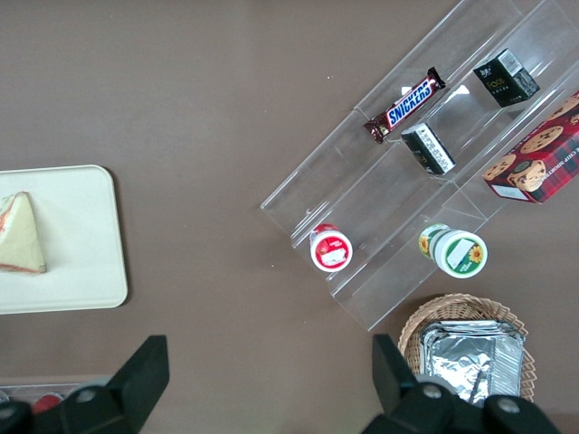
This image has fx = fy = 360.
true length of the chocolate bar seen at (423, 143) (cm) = 6.9
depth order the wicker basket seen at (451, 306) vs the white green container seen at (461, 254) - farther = wicker basket
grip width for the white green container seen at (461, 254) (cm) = 4.7
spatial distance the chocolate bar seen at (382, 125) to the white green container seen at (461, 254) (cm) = 21.7
